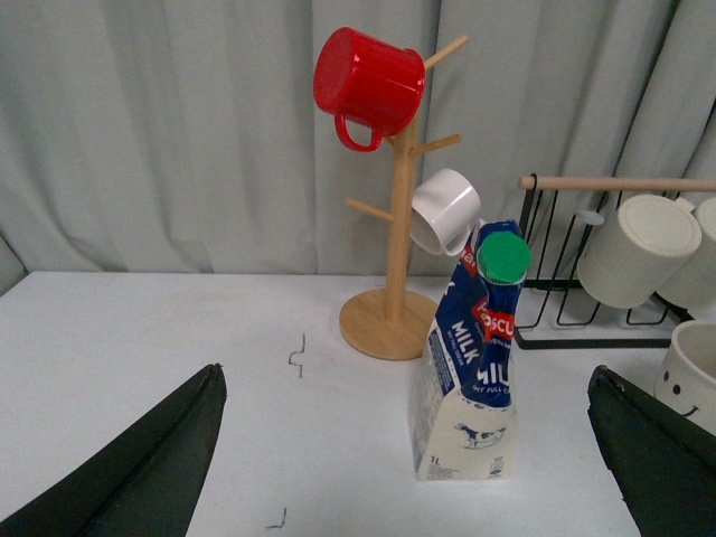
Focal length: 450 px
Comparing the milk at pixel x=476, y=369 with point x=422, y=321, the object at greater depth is point x=422, y=321.
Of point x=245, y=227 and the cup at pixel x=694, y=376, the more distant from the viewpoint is point x=245, y=227.
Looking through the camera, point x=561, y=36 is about forty-five centimetres away.
